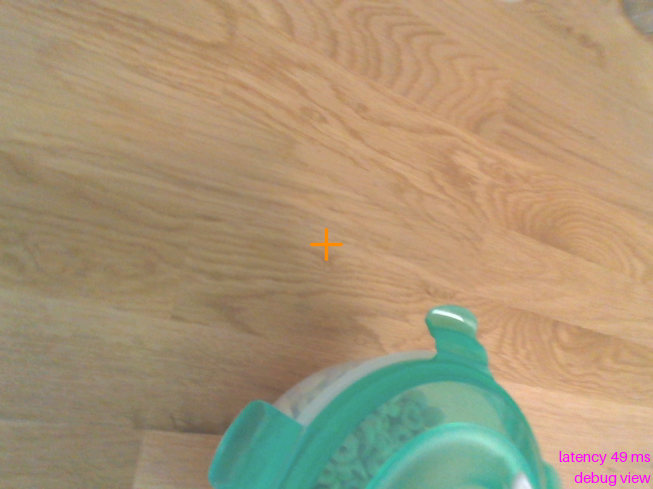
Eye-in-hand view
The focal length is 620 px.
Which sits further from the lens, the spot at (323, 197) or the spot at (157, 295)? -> the spot at (323, 197)
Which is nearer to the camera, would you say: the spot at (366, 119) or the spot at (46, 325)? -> the spot at (46, 325)
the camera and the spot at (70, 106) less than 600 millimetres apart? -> yep
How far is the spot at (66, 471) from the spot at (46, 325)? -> ~62 millimetres
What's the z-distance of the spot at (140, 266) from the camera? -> ~274 millimetres
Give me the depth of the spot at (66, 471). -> ~258 millimetres
